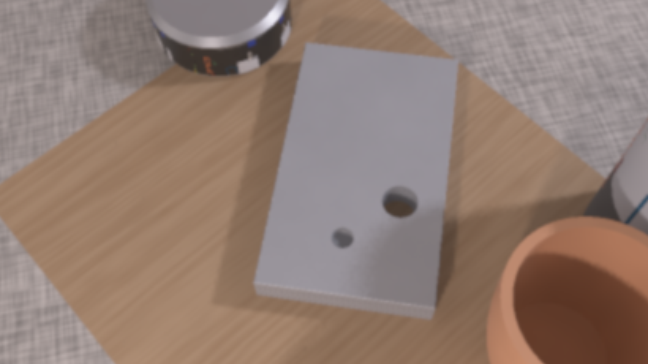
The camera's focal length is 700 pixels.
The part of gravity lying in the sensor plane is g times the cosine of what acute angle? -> 61°
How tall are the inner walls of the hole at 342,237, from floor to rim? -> 6 millimetres
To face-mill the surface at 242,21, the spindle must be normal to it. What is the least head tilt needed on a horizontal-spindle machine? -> 89°
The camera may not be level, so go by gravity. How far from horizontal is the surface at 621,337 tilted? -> 78°
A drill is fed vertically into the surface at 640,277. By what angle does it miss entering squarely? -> 87°
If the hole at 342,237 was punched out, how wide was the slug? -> 12 millimetres
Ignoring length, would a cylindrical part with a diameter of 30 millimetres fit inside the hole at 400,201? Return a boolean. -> false
